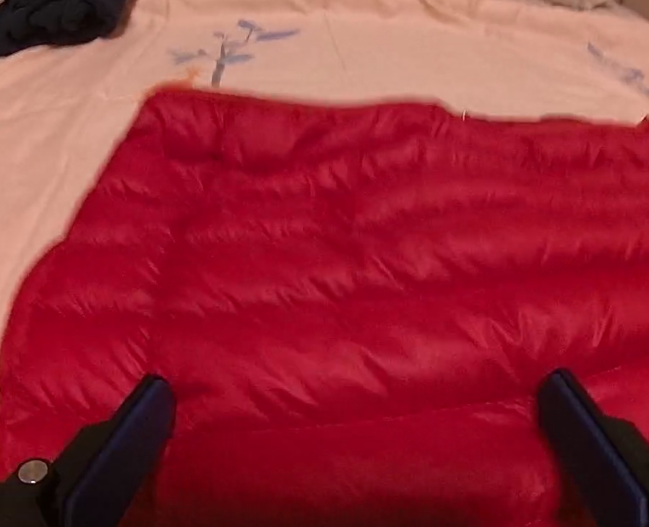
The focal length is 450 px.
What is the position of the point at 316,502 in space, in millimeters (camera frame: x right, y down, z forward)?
(-3, 55, 92)

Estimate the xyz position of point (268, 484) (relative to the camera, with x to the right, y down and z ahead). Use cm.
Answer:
(-1.4, 5.2, 9.5)

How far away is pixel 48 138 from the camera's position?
1.090 ft

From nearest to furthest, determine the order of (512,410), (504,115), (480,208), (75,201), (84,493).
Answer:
(84,493)
(512,410)
(480,208)
(75,201)
(504,115)

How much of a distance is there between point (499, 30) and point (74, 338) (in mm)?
680

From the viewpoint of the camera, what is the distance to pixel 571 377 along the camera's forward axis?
0.10 m

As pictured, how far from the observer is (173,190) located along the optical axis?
0.18 m

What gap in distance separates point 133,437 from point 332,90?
0.37 m

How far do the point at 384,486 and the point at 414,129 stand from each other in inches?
5.85

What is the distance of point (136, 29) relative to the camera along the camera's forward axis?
54.2cm

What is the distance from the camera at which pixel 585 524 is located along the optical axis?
8.7cm

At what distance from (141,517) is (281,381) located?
0.05 metres

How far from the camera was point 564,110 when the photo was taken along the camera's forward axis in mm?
406

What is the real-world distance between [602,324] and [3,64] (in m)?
0.72

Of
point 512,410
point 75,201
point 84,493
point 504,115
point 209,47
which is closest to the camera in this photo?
point 84,493

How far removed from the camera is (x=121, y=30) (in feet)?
1.76

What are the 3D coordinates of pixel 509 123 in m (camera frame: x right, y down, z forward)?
(0.106, -0.081, 0.234)

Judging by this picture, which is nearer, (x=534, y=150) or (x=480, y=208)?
(x=480, y=208)

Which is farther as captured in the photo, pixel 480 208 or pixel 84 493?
pixel 480 208

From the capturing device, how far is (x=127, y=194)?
173mm

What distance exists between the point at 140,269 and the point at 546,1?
0.82 metres

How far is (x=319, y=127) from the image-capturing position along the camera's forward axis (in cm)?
19.6

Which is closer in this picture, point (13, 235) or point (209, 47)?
point (13, 235)
